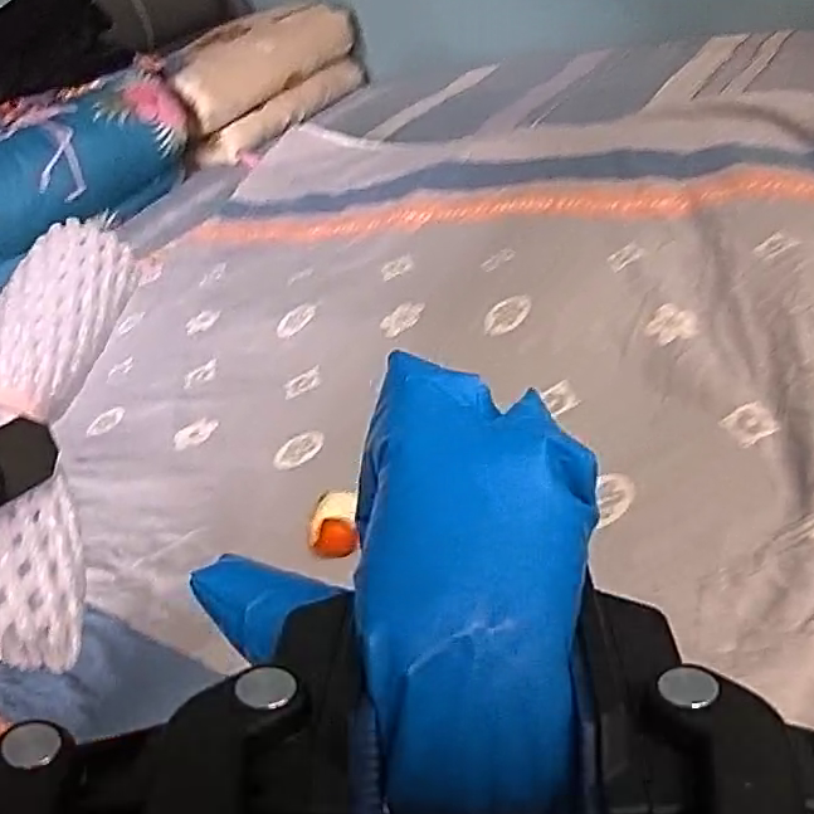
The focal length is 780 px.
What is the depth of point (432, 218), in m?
0.988
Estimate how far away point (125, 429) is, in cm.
79.3
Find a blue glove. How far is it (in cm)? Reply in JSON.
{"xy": [473, 501], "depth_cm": 10.2}
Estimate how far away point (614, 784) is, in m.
0.070
